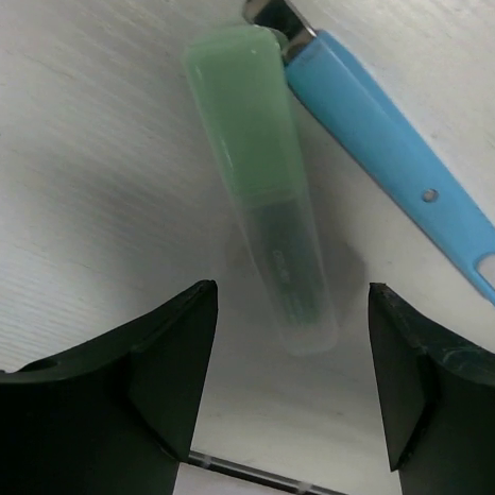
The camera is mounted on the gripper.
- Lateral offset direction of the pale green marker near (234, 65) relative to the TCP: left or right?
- Left!
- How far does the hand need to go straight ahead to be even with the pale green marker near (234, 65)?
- 1.5cm from the fingertips.
